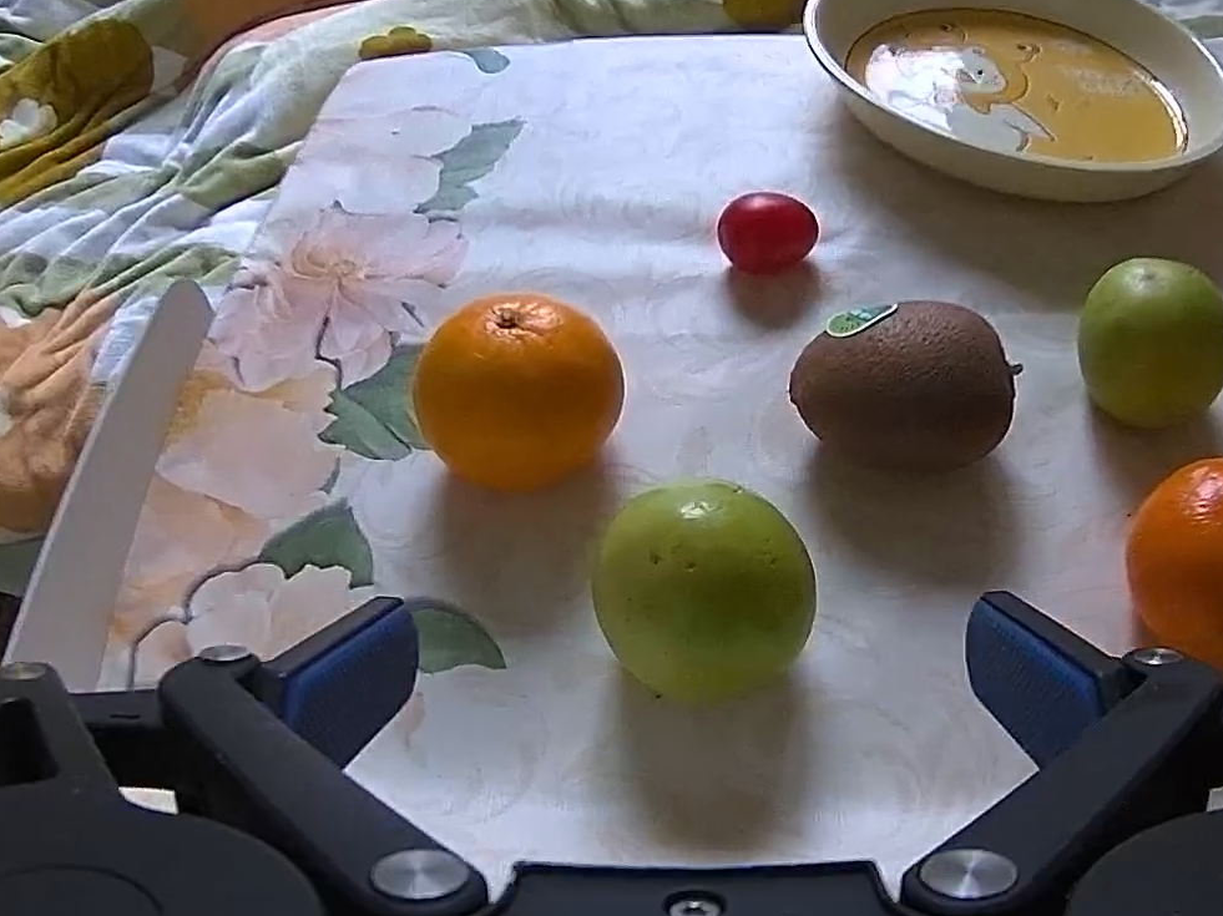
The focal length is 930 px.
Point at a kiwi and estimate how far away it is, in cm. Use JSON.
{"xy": [903, 386], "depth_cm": 24.1}
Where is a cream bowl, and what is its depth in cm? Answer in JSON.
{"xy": [1021, 177], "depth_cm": 31.5}
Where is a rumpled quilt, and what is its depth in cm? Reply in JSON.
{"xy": [71, 125], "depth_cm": 75.3}
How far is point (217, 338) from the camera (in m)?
0.297
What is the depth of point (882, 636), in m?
0.229
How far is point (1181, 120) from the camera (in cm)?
36.2
